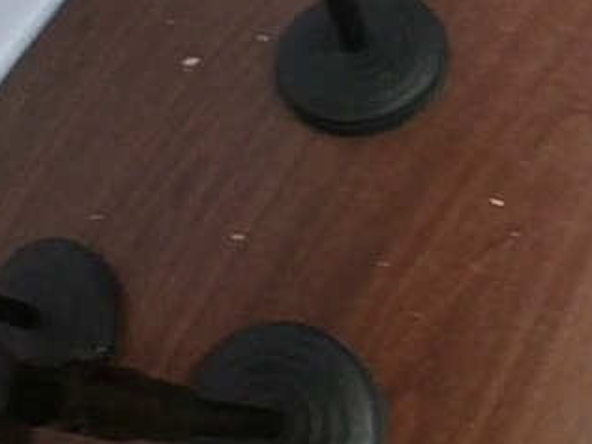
Question: Depth of the point at (68, 55) from the viewer?
Options: 27.4 centimeters | 48.8 centimeters
Answer: 48.8 centimeters

Question: Depth of the point at (158, 122) from the viewer?
Options: 27.1 centimeters | 108.1 centimeters | 68.1 centimeters | 42.9 centimeters
Answer: 42.9 centimeters

Question: Depth of the point at (268, 270) from the viewer?
Options: 52.8 centimeters | 36.5 centimeters
Answer: 36.5 centimeters

Question: Depth of the point at (135, 426) from the viewer?
Options: 27.8 centimeters | 18.4 centimeters | 12.2 centimeters
Answer: 18.4 centimeters

Question: Depth of the point at (173, 238) from the viewer?
Options: 39.4 centimeters | 20.4 centimeters | 5.5 centimeters | 10.6 centimeters
Answer: 39.4 centimeters

Question: Depth of the point at (562, 257) from the viewer?
Options: 31.4 centimeters | 67.1 centimeters | 14.7 centimeters
Answer: 31.4 centimeters

